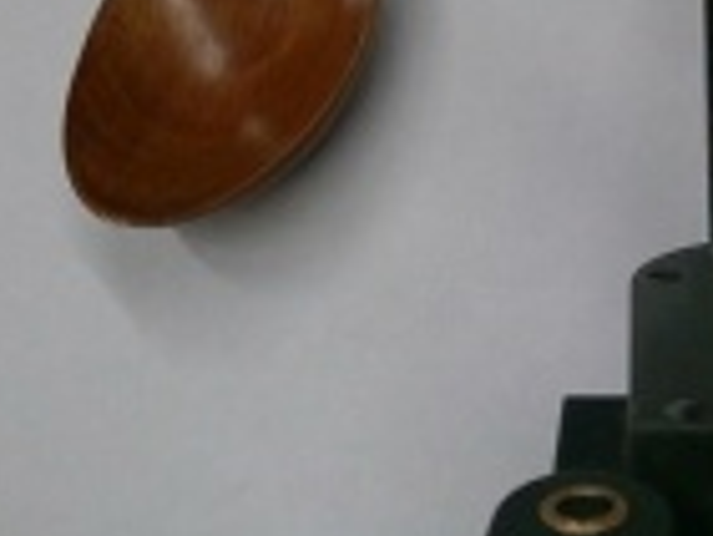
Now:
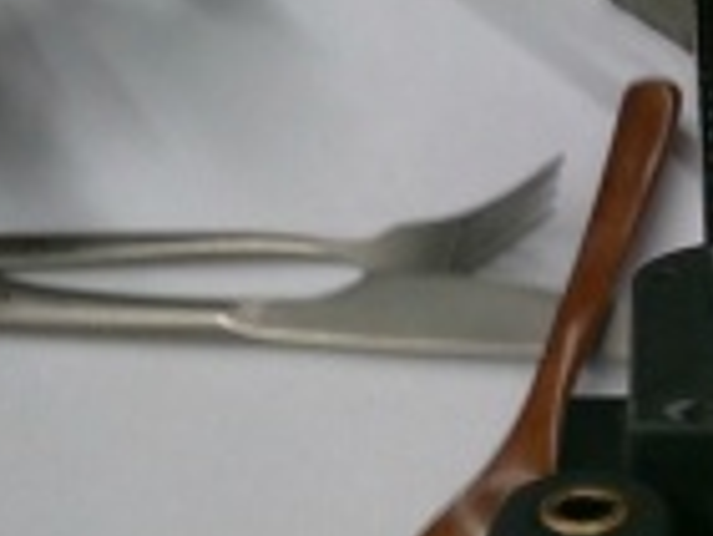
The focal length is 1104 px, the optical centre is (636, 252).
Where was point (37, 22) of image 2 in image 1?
out of view
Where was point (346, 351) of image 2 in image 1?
out of view
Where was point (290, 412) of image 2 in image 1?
out of view
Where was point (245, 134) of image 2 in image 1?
out of view
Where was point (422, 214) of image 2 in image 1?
out of view
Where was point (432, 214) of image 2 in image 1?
out of view
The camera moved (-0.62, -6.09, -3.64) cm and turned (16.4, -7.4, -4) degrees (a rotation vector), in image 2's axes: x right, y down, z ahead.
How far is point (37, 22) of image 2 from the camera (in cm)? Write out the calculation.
In image 1: out of view, so can't triangulate
Depth ≈ 39.2 cm
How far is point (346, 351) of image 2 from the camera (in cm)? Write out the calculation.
In image 1: out of view, so can't triangulate
Depth ≈ 26.6 cm
